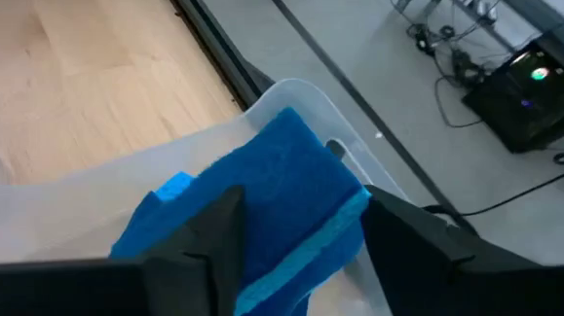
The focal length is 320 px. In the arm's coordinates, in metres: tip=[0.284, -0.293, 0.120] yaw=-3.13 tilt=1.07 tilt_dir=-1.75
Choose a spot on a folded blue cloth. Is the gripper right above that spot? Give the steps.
Folded blue cloth: pixel (276, 186)
Where the gripper would land: (307, 197)
Error right in the image ≈ -0.015 m
Error up in the image ≈ -0.004 m
Image right, in the arm's axes = (cos(yaw), sin(yaw)) = (cos(-3.13), sin(-3.13)) = (-1.000, -0.012)
Image up, in the arm's axes = (-sin(yaw), cos(yaw)) = (0.012, -1.000)
Move = error right × image right + error up × image up = -0.015 × (-1.000, -0.012) + (-0.004) × (0.012, -1.000) = (0.015, 0.004) m
Goal = tip + move = (0.284, -0.293) + (0.015, 0.004) = (0.299, -0.289) m
Distance to move = √(0.015² + 0.004²) = 0.016 m
Lined up (within 0.02 m)? 0.016 < 0.02, so yes
